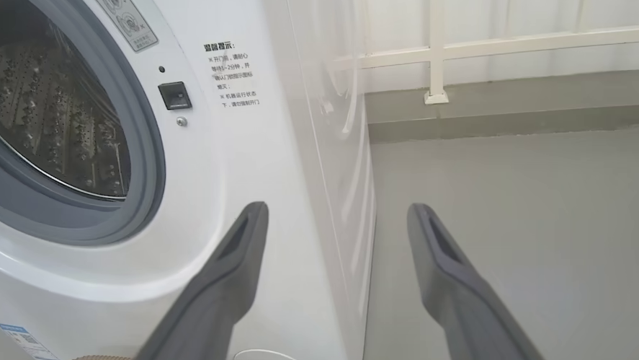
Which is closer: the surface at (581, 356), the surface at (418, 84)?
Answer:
surface at (581, 356)
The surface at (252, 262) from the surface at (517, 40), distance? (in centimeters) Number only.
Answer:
120.2
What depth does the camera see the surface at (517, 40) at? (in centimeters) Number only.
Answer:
103.4
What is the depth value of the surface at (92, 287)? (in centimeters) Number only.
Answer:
46.4
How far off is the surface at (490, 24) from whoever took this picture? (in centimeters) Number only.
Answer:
106.5
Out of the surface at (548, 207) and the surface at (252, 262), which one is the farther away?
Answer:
surface at (548, 207)
